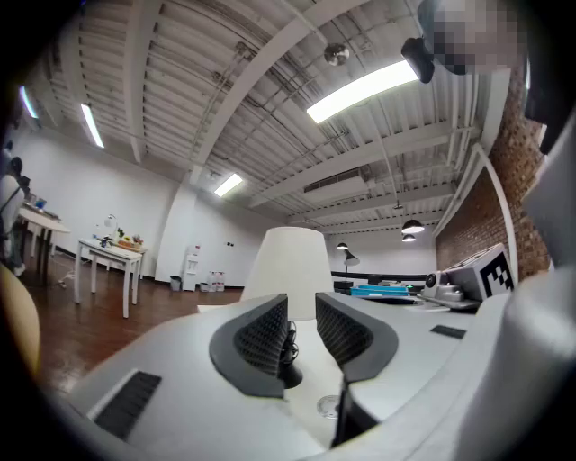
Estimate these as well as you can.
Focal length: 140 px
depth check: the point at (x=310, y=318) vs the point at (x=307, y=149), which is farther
The point at (x=307, y=149).
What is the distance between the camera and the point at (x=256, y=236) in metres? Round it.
Roughly 4.3 m.
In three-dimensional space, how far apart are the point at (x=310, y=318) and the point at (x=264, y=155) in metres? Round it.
Roughly 2.7 m.
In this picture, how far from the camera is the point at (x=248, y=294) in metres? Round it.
Roughly 0.2 m.
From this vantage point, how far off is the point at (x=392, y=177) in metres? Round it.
Roughly 2.1 m.
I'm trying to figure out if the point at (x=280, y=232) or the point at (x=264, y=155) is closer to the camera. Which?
The point at (x=280, y=232).
